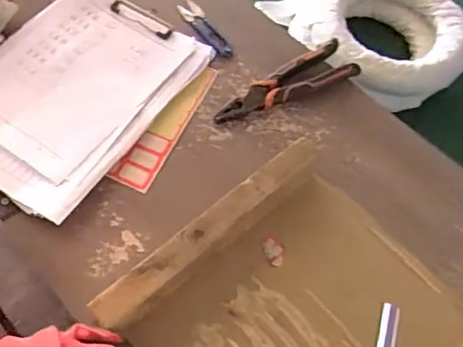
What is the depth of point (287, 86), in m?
0.684
